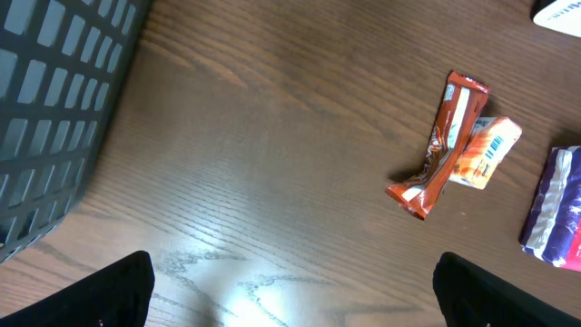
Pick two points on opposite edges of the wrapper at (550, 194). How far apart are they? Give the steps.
Actual size ≈ 13.0 cm
Edge pixels: (550, 153), (550, 263)
Size in the image = 263 - 153 = 110 px
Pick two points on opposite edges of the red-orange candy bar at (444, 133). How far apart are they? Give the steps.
Actual size ≈ 17.0 cm
Edge pixels: (404, 207), (474, 81)
Size in the image = √((474 - 404)² + (207 - 81)²) = 144 px
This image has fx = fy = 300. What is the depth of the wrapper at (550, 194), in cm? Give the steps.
Distance from the camera = focal length · actual size / size in the image = 300 · 13.0 / 110 = 35.5 cm
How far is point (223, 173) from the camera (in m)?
0.330
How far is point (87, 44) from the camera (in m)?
0.210
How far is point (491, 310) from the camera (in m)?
0.069
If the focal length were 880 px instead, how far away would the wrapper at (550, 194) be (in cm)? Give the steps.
Distance from the camera = focal length · actual size / size in the image = 880 · 13.0 / 110 = 104.0 cm
